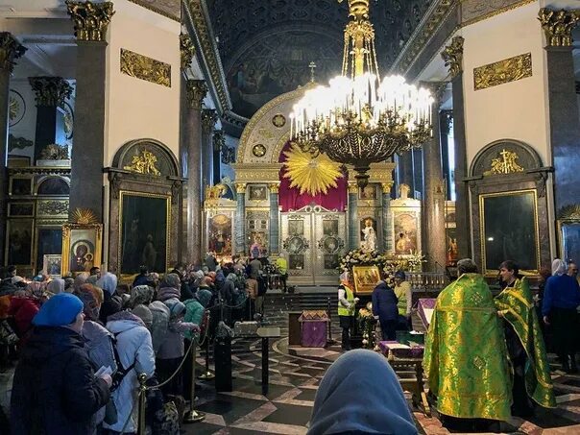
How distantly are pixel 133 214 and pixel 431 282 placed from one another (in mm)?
9709

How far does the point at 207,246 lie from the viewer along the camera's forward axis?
844 inches

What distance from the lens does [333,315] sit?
1573 cm

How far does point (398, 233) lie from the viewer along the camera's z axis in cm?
2089

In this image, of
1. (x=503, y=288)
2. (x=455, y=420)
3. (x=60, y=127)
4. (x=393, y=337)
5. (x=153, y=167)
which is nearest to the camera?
(x=455, y=420)

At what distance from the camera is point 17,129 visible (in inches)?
684

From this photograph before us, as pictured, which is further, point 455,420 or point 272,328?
point 272,328

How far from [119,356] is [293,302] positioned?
13.6 metres

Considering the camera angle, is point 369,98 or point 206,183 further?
point 206,183

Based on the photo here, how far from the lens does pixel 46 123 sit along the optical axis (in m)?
16.4

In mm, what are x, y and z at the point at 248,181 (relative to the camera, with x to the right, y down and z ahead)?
(-1916, -1673, 22453)

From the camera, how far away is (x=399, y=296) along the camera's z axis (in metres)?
9.11

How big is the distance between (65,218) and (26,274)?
2035 millimetres

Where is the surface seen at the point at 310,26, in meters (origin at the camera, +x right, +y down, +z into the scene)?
(1.16, -10.75, 27.55)

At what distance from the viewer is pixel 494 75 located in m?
13.4

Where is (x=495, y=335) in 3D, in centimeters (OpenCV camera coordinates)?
(226, 130, 538)

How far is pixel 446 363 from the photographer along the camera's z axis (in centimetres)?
546

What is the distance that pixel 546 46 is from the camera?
40.8ft

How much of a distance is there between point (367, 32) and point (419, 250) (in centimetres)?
1352

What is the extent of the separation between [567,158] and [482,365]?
892 centimetres

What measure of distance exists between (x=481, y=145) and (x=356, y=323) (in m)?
6.72

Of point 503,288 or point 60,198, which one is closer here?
point 503,288

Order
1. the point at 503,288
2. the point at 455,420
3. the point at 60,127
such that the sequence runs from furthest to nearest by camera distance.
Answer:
1. the point at 60,127
2. the point at 503,288
3. the point at 455,420
